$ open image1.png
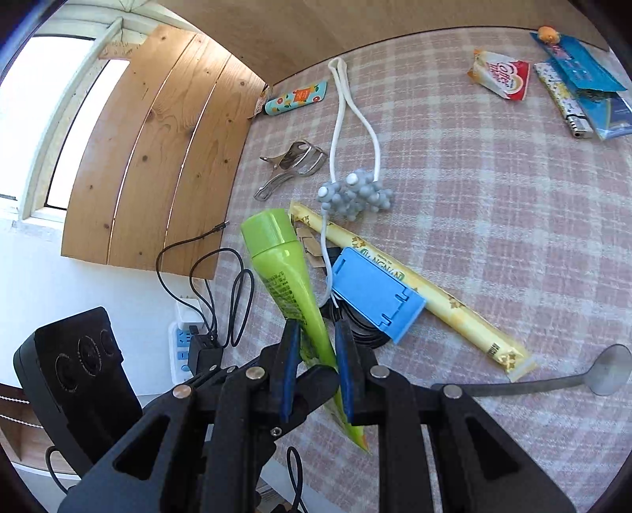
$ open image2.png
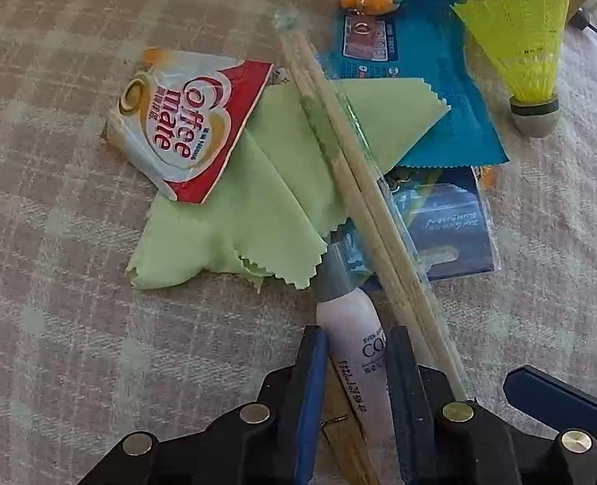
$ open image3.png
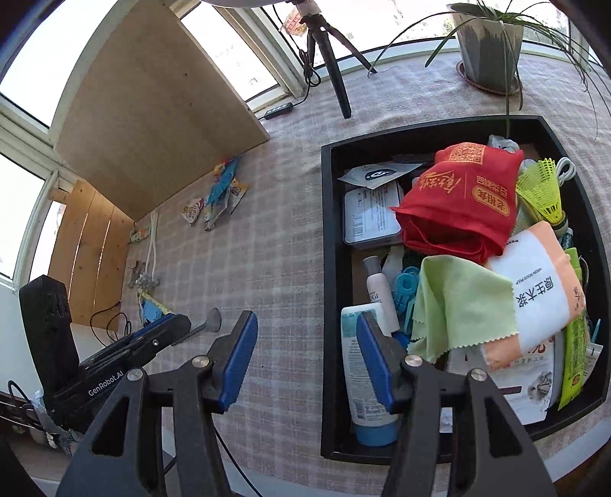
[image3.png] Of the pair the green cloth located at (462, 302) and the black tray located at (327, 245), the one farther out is the black tray.
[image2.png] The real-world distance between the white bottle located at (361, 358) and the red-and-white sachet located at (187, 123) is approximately 0.104m.
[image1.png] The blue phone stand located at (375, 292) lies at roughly 0.168m from the camera.
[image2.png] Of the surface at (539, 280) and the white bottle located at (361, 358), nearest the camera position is the white bottle located at (361, 358).
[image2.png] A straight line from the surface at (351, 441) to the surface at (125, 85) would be 0.165m long.
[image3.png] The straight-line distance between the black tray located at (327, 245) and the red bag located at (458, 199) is 0.130m.
